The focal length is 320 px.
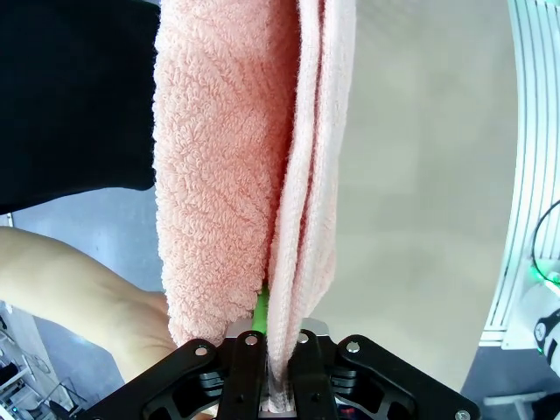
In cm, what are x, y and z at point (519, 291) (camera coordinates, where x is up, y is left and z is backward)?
(-17.9, -55.9, -57.3)

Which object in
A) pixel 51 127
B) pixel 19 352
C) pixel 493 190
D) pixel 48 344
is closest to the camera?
pixel 51 127

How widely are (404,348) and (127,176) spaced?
0.607 m

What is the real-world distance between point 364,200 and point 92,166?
1.437ft

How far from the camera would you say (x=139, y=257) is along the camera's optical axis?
178.5 cm

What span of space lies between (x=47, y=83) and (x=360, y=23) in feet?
1.535

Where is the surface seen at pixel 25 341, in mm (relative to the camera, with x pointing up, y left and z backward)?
(-1556, 3107, -2776)

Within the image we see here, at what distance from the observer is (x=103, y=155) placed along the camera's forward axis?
1.468ft

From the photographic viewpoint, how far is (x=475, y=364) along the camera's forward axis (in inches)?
53.66

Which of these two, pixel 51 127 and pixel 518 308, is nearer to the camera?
pixel 51 127

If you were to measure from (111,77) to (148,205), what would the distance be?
1.354 m

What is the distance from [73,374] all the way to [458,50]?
12.336ft

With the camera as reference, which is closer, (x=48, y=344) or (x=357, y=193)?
(x=357, y=193)

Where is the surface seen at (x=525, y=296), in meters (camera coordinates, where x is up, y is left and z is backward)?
(-0.188, -0.571, -0.560)

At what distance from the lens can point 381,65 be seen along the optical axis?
440 millimetres

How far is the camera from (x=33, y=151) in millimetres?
322

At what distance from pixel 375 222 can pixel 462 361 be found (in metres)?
0.346

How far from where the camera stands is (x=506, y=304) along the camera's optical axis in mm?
591

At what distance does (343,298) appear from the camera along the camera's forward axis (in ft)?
1.795

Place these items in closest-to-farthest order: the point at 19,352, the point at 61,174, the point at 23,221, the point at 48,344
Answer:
the point at 61,174
the point at 23,221
the point at 48,344
the point at 19,352

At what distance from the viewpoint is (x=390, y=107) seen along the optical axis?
452mm

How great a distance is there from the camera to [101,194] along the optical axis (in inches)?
69.68
